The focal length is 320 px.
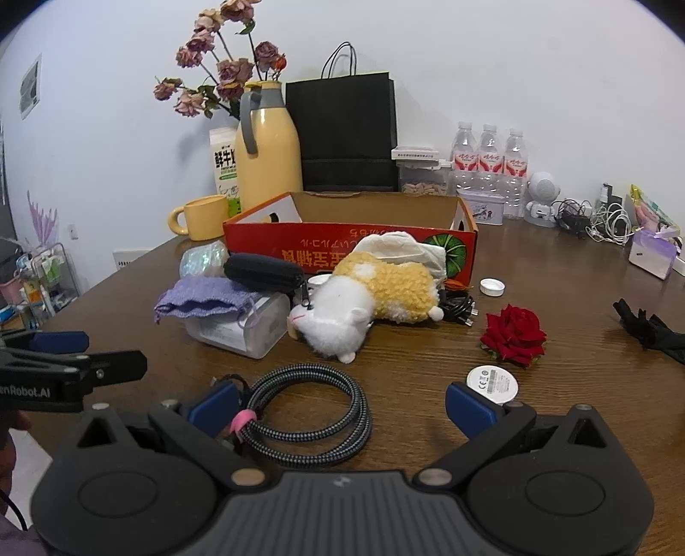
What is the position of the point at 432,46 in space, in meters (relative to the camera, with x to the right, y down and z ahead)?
(0.213, -0.629, 0.547)

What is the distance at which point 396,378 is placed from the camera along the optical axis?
0.776ft

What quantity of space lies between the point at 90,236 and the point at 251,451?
5.200 ft

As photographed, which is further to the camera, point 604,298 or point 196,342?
point 604,298

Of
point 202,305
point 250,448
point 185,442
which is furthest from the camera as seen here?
point 202,305

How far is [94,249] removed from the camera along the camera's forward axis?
1188 mm

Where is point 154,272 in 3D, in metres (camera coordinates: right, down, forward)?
(-0.314, -0.060, 0.461)

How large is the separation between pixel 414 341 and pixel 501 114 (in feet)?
2.19

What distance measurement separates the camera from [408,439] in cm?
18.7

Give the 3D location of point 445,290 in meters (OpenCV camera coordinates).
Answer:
(0.106, -0.019, 0.319)

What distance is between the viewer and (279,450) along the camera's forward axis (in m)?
0.18

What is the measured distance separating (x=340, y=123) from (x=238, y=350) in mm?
577

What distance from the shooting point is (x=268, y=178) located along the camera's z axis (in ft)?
1.88

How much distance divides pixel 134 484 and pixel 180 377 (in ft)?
0.73

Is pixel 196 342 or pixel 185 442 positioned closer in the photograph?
pixel 185 442

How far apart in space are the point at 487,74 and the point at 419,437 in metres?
0.79

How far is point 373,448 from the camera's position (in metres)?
0.18

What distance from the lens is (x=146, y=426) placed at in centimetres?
7.3

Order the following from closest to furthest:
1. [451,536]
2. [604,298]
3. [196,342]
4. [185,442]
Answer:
1. [451,536]
2. [185,442]
3. [196,342]
4. [604,298]

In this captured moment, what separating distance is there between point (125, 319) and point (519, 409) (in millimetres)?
413

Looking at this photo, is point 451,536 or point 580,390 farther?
point 580,390

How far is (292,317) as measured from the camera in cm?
25.7

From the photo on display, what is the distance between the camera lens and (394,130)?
636mm
